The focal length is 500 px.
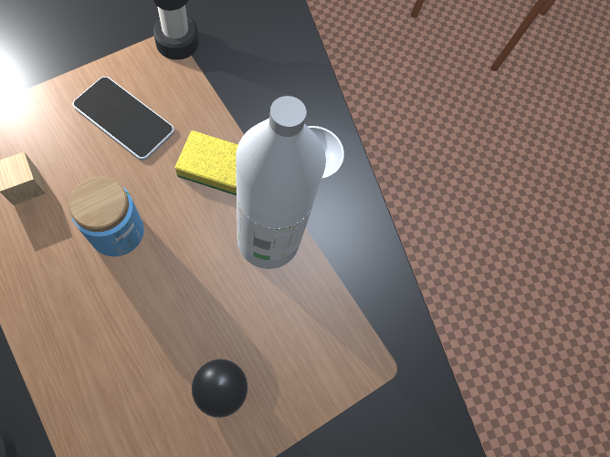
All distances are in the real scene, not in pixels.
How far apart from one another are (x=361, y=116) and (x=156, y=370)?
4.649 ft

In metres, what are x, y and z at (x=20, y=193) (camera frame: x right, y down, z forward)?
(-0.389, -0.047, 0.660)

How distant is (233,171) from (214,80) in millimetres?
182

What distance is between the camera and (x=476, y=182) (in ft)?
5.924

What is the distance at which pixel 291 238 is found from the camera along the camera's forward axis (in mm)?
593

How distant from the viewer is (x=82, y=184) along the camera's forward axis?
58.8cm

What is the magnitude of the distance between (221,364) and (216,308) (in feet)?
0.314

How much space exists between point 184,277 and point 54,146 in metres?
0.282

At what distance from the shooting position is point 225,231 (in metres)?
0.700

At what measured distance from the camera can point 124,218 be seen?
597mm

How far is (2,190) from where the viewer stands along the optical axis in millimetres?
635

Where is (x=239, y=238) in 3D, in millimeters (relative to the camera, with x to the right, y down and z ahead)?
(-85, 13, 647)

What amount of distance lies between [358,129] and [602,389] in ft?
3.684

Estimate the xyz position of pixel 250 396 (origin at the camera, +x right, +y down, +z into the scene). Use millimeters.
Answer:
(-69, 210, 626)

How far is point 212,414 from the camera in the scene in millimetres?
570

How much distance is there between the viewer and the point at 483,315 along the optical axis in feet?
5.356

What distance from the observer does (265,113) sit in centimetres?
77.8
